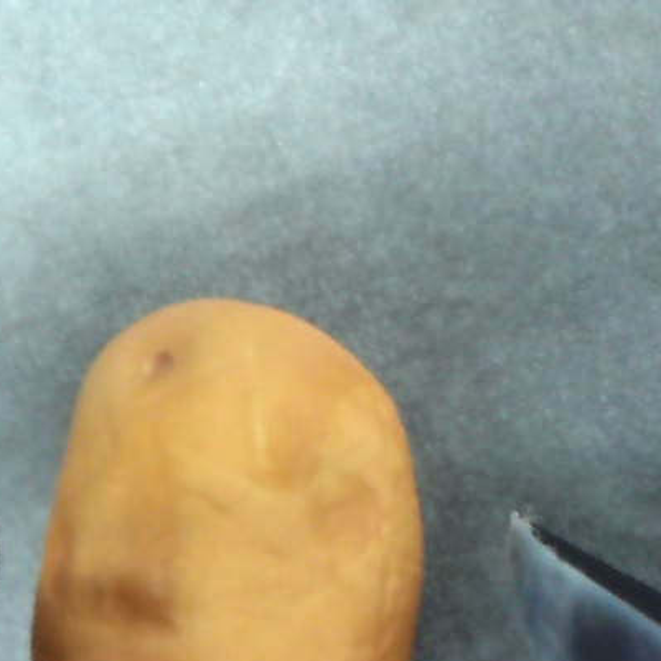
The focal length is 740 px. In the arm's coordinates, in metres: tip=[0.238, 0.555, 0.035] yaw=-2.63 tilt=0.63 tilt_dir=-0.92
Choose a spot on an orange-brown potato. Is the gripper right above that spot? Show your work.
Orange-brown potato: pixel (238, 544)
Where the gripper would land: (264, 536)
Error right in the image: about 0.000 m
Error up in the image: about -0.004 m
Image right, in the arm's axes = (cos(yaw), sin(yaw)) = (cos(-2.63), sin(-2.63)) = (-0.872, -0.490)
Image up, in the arm's axes = (-sin(yaw), cos(yaw)) = (0.490, -0.872)
Move = error right * image right + error up * image up = 0.000 * (-0.872, -0.490) + (-0.004) * (0.490, -0.872) = (-0.002, 0.003) m
Target = tip + move = (0.238, 0.555) + (-0.002, 0.003) = (0.236, 0.558) m
Distance to move = sqrt((-0.002)^2 + 0.003^2) = 0.004 m
Lined up (within 0.02 m)? 0.004 < 0.02, so yes
